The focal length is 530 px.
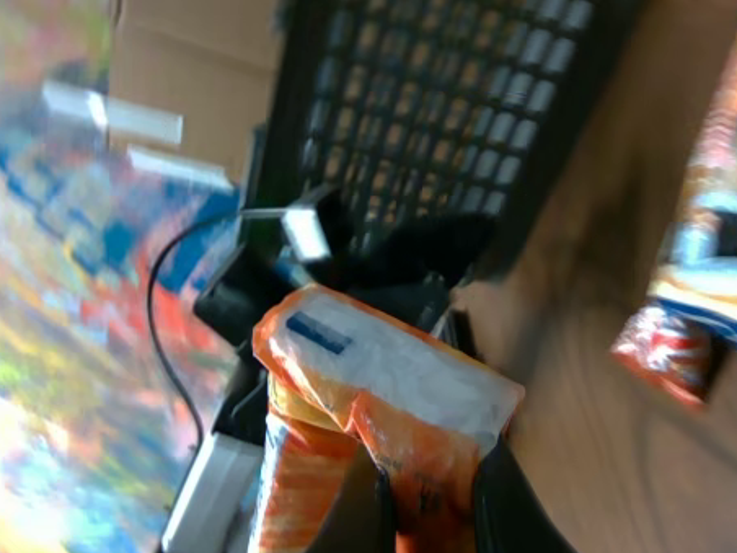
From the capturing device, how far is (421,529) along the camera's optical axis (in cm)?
7.6

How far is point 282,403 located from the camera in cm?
9.8

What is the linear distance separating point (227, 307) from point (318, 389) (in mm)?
346

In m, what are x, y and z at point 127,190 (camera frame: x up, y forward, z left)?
(0.163, 1.041, 0.450)

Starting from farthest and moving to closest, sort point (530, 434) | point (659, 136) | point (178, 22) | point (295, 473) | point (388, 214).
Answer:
point (178, 22)
point (388, 214)
point (530, 434)
point (659, 136)
point (295, 473)

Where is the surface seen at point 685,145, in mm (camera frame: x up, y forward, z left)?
(82, 314, -200)

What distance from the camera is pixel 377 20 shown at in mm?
420

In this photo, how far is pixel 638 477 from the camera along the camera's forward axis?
10.97 inches

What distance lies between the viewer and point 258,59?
83.4 centimetres

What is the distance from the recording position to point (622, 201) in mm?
371

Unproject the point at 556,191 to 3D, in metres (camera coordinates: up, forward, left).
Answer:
(0.081, 0.491, -0.180)

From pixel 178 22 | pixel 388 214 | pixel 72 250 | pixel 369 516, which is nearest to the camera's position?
pixel 369 516

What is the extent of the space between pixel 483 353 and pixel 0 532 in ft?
4.270

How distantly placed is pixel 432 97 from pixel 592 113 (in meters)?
0.147

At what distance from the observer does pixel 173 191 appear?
1052mm

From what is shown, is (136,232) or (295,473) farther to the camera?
(136,232)

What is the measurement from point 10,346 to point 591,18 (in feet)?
3.920

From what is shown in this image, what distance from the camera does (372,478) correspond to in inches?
2.85

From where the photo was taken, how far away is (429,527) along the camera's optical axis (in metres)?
0.076

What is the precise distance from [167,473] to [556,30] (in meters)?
1.244

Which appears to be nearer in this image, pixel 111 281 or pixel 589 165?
pixel 589 165

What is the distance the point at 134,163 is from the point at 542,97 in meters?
0.815

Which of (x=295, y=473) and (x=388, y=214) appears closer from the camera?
(x=295, y=473)
